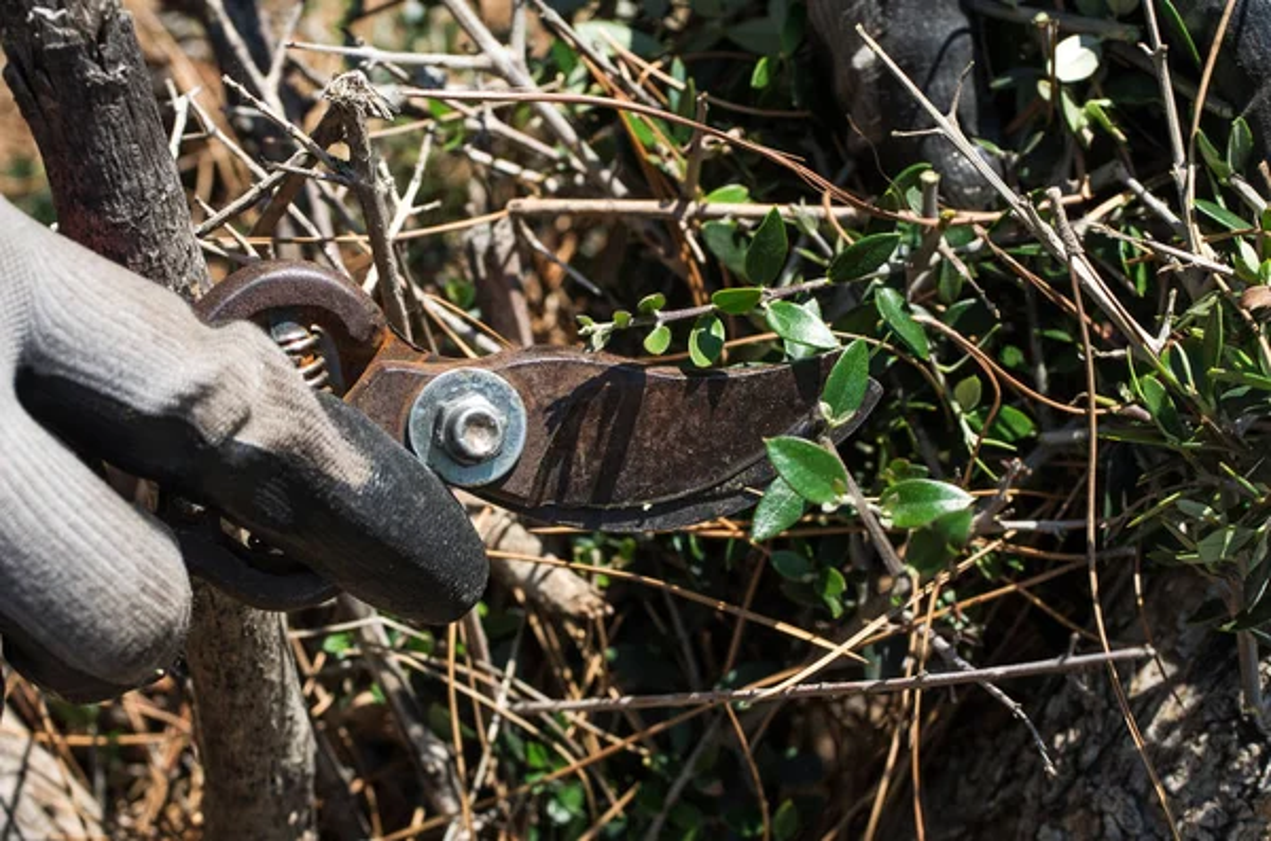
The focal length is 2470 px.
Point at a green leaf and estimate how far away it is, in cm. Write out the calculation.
Location: (922, 500)
Edge pixels: (880, 505), (971, 496)
Size in pixels = √((971 - 880)² + (505 - 496)²) = 91 px
True size ≈ 1.6 cm
Distance = focal length × true size / size in pixels = 2470 × 1.6 / 91 = 43.4 cm
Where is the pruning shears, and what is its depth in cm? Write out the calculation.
Location: (541, 407)
Edge pixels: (204, 318), (839, 439)
Size in pixels = √((839 - 204)² + (439 - 318)²) = 646 px
True size ≈ 11.7 cm
Distance = focal length × true size / size in pixels = 2470 × 11.7 / 646 = 44.7 cm
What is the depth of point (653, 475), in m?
0.45
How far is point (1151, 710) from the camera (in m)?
0.50
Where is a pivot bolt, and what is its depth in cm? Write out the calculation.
Location: (469, 426)
Edge pixels: (435, 378), (500, 477)
Size in pixels = √((500 - 435)² + (477 - 378)²) = 118 px
True size ≈ 2.1 cm
Distance = focal length × true size / size in pixels = 2470 × 2.1 / 118 = 44.0 cm
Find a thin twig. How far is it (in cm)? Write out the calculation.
Location: (839, 685)
Edge pixels: (515, 710), (1151, 653)
Size in pixels = √((1151 - 515)² + (710 - 653)²) = 639 px
True size ≈ 12.3 cm
Distance = focal length × true size / size in pixels = 2470 × 12.3 / 639 = 47.5 cm
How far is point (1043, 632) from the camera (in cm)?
54.5
